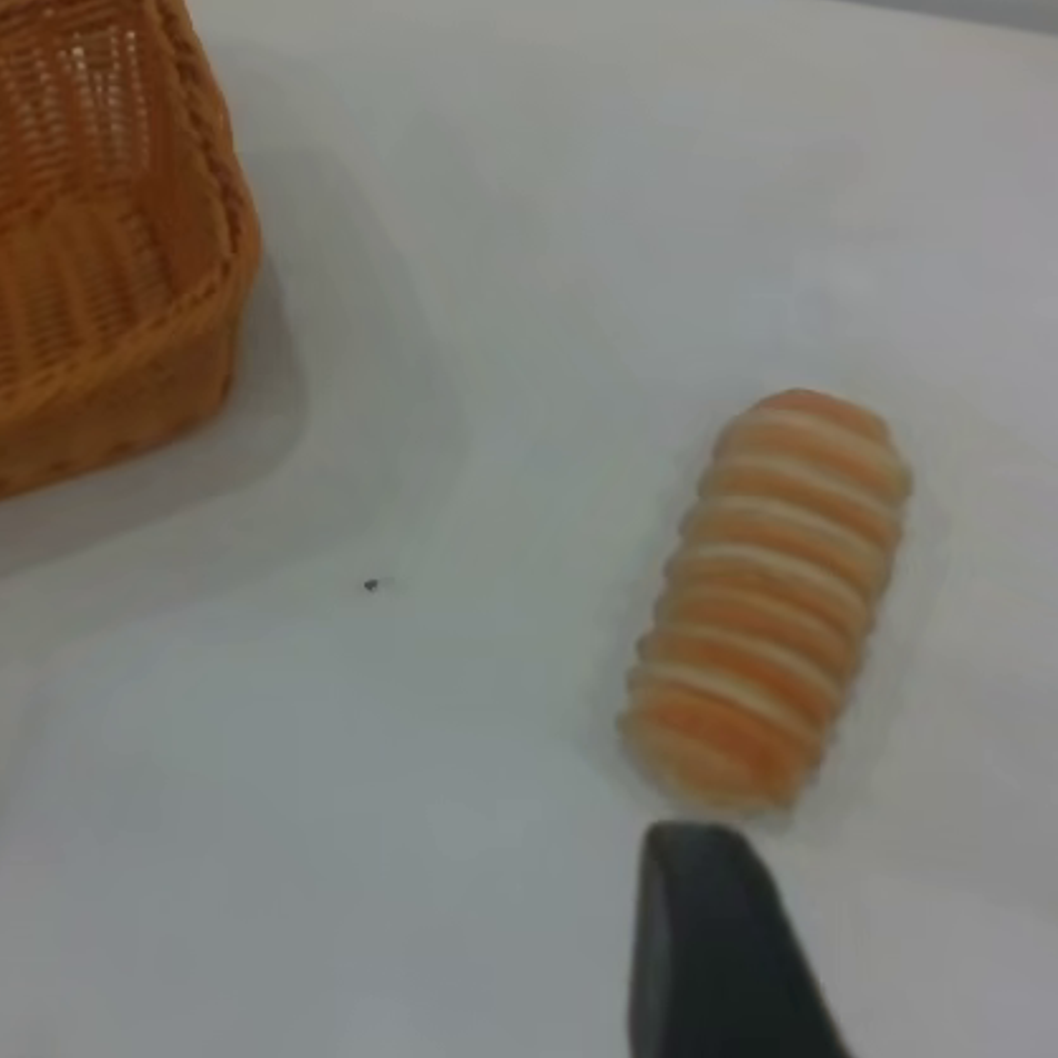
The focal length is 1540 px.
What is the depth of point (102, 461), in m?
0.575
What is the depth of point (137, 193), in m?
0.623
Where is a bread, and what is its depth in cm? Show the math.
Position in the image: (765, 603)
Endpoints: (667, 565), (869, 636)
Size in pixels = sqrt((869 - 667)^2 + (636 - 565)^2) = 214 px
Real size: about 6.4 cm
Distance = focal length * real size / size in pixels = 1540 * 6.4 / 214 = 46.1 cm
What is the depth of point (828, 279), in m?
0.578
